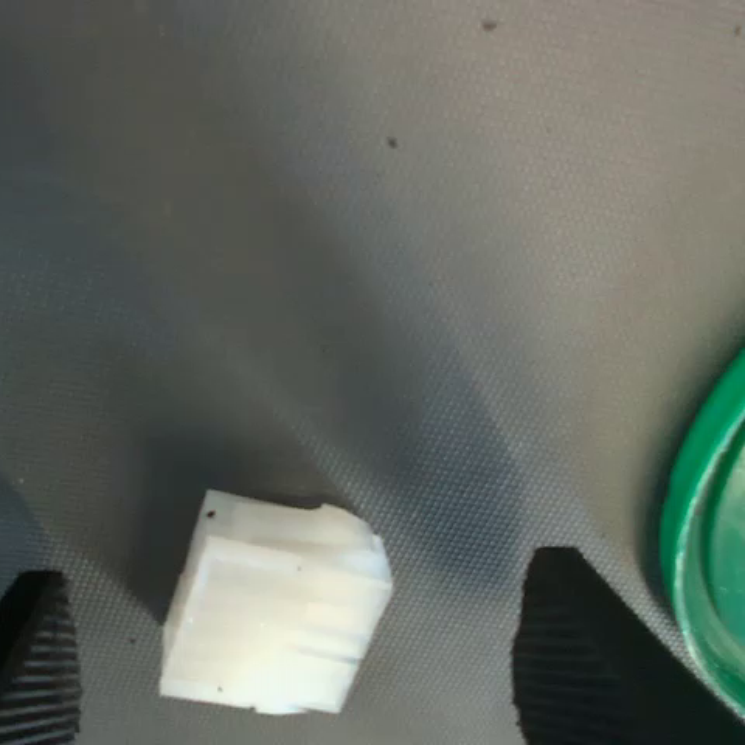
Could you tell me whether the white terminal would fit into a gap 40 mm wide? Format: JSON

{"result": true}

